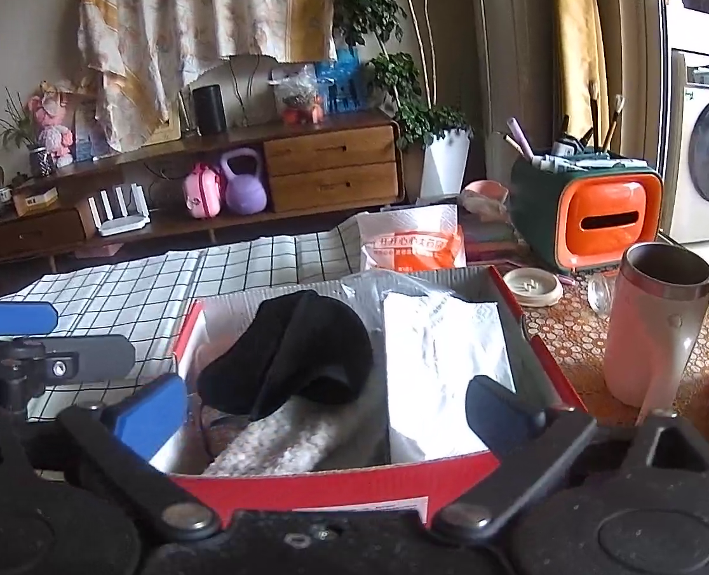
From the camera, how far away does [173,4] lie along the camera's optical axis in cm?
159.0

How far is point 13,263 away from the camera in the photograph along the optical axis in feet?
6.620

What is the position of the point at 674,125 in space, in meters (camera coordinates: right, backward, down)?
(1.247, -1.445, -0.604)

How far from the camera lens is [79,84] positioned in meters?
1.729

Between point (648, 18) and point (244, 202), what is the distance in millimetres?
1705

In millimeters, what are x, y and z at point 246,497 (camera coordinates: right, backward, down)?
(-60, -246, 120)

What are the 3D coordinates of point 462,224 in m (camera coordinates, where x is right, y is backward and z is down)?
(0.150, -0.642, -0.087)

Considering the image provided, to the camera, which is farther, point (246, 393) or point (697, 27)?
point (697, 27)

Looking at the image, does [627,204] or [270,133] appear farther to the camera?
[270,133]

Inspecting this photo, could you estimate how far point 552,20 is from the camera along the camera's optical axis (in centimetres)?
145.4

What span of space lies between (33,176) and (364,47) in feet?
5.358

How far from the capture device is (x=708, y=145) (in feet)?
4.904

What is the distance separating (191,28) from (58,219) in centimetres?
100.1

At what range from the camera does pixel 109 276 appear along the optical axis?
2.426 ft

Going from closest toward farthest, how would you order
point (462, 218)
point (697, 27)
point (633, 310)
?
point (633, 310) < point (462, 218) < point (697, 27)

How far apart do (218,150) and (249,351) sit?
65.46 inches

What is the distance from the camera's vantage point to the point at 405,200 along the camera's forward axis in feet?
6.436

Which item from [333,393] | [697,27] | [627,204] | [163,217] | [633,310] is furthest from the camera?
[163,217]

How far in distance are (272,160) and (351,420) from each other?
1.601m

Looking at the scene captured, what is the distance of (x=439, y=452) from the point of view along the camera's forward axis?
25.1 centimetres

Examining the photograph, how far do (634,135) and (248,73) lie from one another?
1.621 meters

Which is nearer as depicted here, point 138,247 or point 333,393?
point 333,393

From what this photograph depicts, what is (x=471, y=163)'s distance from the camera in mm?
1989
